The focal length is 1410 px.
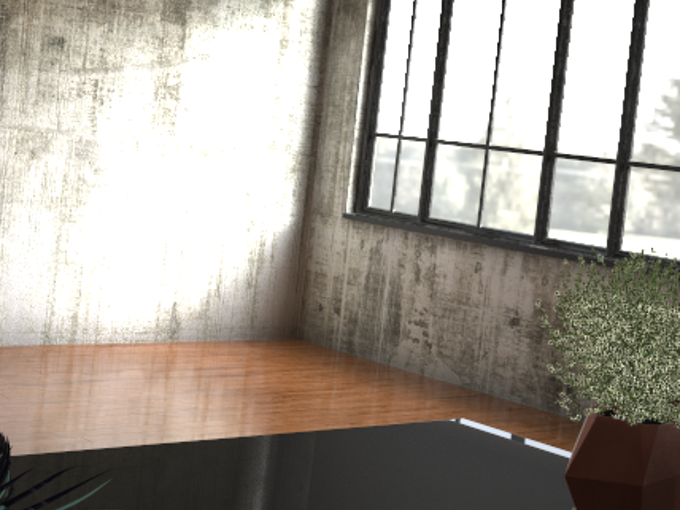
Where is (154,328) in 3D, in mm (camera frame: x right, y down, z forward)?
(-1267, 498, 9923)

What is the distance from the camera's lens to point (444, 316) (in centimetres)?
950

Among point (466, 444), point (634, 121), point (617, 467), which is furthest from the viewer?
point (634, 121)

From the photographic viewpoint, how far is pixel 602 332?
1.37 meters

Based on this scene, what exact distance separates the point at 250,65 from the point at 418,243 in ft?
5.85

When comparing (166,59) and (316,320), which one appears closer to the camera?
(166,59)

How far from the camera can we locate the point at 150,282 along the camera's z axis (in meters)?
9.84

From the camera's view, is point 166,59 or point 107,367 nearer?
point 107,367

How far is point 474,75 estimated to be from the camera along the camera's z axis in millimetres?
9473

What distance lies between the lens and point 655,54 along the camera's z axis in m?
8.28

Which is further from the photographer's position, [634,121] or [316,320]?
[316,320]

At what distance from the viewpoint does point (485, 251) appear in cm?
921

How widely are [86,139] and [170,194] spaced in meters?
0.76

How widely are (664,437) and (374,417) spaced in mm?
6815

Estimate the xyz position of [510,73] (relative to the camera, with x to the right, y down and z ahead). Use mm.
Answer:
(1127, -1197, 9206)

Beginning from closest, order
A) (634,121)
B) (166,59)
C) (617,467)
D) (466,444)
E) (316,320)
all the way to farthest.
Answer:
(617,467) < (466,444) < (634,121) < (166,59) < (316,320)

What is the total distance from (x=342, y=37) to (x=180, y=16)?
1.32m

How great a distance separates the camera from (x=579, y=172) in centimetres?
873

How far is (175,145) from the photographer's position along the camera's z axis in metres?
9.81

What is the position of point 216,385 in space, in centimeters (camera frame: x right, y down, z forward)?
(-73, 78, 860)

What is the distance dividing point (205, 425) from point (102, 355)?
1950mm

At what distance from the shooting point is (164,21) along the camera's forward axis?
31.6 feet

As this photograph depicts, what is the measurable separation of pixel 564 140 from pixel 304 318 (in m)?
2.77
